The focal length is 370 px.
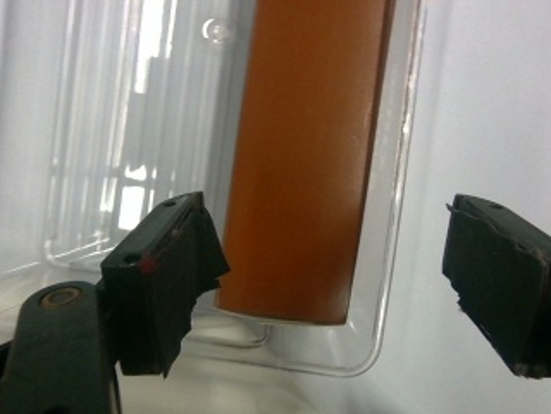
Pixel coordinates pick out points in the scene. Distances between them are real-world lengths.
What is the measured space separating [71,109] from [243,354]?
15.4 centimetres

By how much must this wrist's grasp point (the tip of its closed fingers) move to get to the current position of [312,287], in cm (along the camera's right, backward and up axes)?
(-0.2, -2.1, -2.2)

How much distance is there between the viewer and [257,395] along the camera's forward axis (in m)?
0.194

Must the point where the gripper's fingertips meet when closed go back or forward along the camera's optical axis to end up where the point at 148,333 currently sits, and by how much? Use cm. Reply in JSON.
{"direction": "back", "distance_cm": 4.0}

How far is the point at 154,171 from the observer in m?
0.194

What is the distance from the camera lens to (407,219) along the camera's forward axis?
0.625ft

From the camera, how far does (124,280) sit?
0.227 ft

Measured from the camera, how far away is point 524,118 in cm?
18.5

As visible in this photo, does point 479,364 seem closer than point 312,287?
No

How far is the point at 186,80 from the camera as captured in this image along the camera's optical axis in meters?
0.191

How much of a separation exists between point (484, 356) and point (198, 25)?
0.750 ft

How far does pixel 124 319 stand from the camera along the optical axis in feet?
0.235

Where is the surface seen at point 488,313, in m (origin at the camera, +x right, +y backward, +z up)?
(0.049, -0.083, -0.024)

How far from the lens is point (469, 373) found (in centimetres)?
19.4

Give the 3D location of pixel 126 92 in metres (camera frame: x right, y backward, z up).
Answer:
(-0.076, -0.192, 0.058)

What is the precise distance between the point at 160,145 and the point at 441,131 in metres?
0.144

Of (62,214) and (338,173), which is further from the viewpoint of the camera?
(62,214)

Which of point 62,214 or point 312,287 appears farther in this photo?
point 62,214

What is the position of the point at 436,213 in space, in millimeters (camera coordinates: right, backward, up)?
(84, -190, -3)

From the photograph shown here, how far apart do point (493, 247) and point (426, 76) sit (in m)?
0.133

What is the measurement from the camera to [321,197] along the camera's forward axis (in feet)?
0.431

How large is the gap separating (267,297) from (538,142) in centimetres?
16.0

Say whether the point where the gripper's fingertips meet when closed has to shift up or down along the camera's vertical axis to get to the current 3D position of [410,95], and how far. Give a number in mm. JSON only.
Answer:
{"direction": "up", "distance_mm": 63}

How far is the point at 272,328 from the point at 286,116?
4.47 inches

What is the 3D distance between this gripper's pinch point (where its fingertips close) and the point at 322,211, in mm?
19
